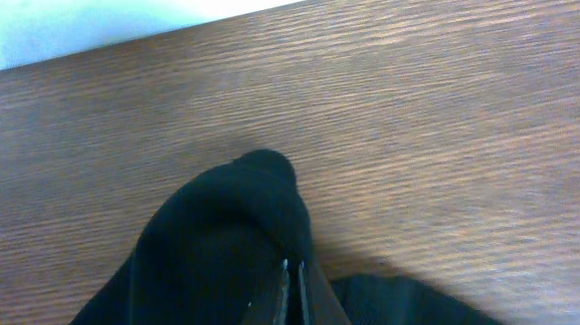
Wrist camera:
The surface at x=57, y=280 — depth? About 5.3 in
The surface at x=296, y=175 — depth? About 5.2 in
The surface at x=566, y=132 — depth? About 4.7 in
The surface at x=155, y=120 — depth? About 5.8 in
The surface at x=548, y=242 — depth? About 4.4 in
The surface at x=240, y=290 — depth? About 5.0 in
